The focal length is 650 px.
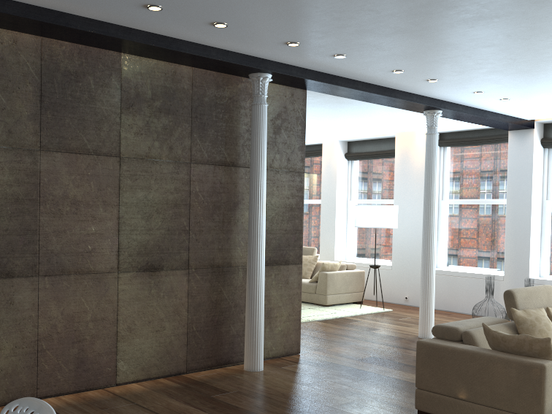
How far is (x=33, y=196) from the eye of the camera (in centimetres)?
504

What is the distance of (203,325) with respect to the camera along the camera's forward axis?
620 centimetres

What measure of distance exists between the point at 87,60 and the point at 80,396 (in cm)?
279

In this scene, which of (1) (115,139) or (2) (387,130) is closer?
(1) (115,139)

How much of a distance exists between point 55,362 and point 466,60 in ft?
14.9

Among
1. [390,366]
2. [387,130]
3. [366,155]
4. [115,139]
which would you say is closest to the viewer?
[115,139]

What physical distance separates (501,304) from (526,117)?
285 cm

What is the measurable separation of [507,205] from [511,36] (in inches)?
206

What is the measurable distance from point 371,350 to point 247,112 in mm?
3082

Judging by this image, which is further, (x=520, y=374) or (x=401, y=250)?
(x=401, y=250)

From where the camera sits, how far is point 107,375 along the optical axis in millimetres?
5492

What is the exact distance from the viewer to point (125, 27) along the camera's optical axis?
202 inches

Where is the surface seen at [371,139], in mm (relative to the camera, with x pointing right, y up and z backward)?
(1794, 1265, -12416)

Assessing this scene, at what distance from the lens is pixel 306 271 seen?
38.3 feet

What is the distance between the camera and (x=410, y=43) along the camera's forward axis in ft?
18.2

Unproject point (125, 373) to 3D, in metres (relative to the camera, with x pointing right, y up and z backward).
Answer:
(-1.33, -1.47, -5.62)

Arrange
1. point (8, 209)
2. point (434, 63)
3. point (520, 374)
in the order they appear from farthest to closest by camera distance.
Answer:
point (434, 63) → point (8, 209) → point (520, 374)

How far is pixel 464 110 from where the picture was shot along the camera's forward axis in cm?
852

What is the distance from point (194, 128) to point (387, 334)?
4.07 meters

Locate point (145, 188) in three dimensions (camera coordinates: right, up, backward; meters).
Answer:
(-1.17, 0.16, -5.75)

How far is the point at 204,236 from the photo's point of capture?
621 centimetres

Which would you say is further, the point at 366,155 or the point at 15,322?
the point at 366,155

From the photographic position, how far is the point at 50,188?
16.9ft
